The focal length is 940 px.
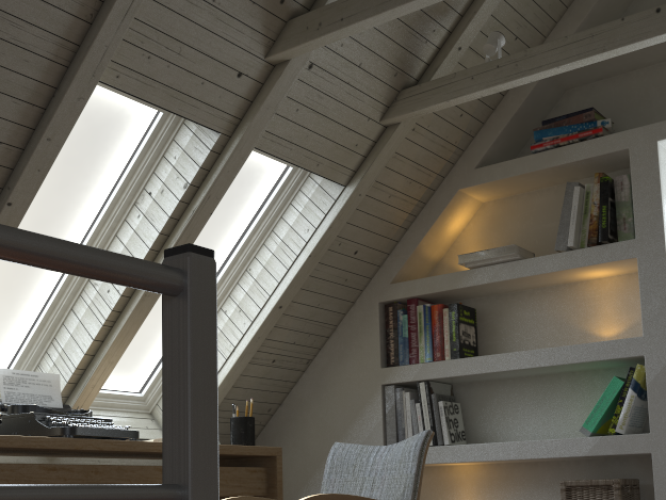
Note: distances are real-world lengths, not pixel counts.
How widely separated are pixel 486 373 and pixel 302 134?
3.66 ft

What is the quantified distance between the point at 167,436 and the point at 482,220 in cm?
316

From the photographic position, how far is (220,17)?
2610 millimetres

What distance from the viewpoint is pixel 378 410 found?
3.66 meters

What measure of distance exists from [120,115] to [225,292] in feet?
2.96

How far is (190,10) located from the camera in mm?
2538

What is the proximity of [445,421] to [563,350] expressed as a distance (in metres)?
0.53

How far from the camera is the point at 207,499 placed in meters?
0.72

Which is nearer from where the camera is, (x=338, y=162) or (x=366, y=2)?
(x=366, y=2)

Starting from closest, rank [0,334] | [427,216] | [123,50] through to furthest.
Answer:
[123,50] → [0,334] → [427,216]

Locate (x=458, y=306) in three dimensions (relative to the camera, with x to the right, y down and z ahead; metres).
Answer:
(0.48, 0.22, 3.59)

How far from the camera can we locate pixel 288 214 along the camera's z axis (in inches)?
137

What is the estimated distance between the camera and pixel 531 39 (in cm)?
350

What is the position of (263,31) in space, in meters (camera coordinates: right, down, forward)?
(-0.20, -0.61, 2.73)

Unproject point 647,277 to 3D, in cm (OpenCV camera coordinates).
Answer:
(104, 10, 314)

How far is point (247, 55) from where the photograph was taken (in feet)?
9.00

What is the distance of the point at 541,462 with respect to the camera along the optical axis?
3.43m

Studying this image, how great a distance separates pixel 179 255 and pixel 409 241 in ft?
9.85

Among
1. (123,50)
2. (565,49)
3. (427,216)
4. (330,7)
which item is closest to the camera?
(123,50)

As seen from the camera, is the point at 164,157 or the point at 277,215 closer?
the point at 164,157

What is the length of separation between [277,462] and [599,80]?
1850 mm

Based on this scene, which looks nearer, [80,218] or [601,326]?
[80,218]

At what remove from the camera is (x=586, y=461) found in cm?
333
